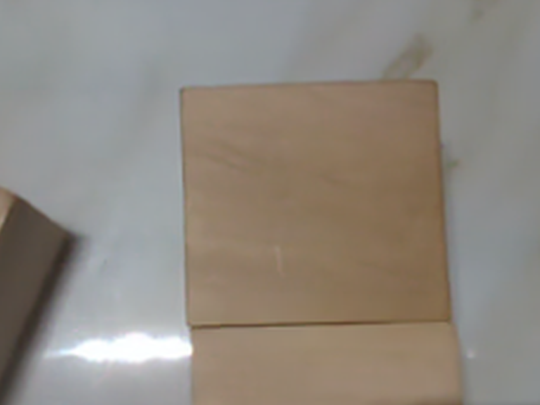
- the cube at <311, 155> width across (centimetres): 5
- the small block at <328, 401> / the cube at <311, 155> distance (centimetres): 5
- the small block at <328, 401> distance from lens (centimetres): 20
